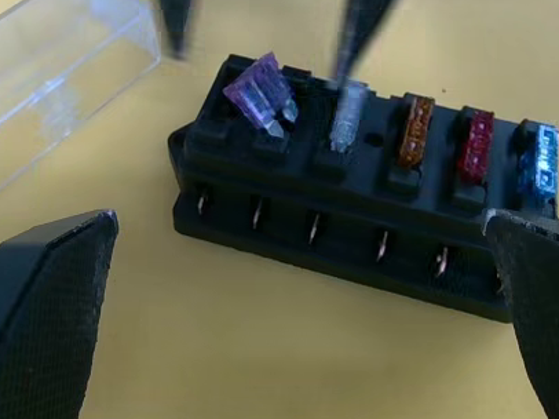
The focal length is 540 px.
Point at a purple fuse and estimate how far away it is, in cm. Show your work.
Pixel: (244, 93)
Endpoints: (235, 80), (272, 136)
Apparent size = sqrt((272 - 235)**2 + (136 - 80)**2) = 67 px
Physical size ~ 1.6 cm
Distance from the camera = focal length * physical size / apparent size = 540 * 1.6 / 67 = 12.9 cm
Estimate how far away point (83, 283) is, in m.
0.083
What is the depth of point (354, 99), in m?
0.138
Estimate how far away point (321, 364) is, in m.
0.127
